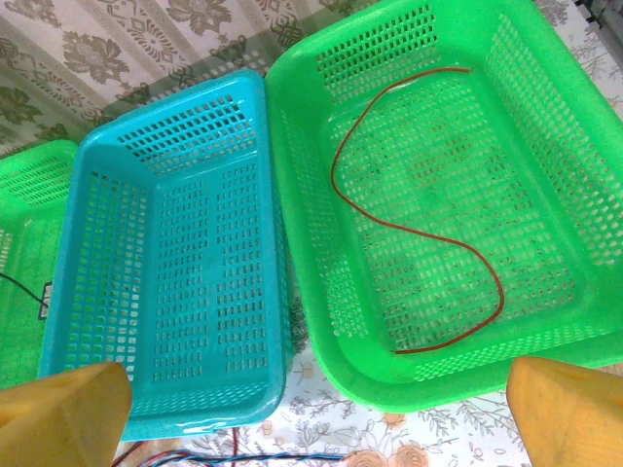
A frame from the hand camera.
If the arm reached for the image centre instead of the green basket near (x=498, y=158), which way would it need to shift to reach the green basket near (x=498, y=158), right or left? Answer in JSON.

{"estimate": "right"}

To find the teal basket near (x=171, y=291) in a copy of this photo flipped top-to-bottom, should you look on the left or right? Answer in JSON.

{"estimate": "left"}

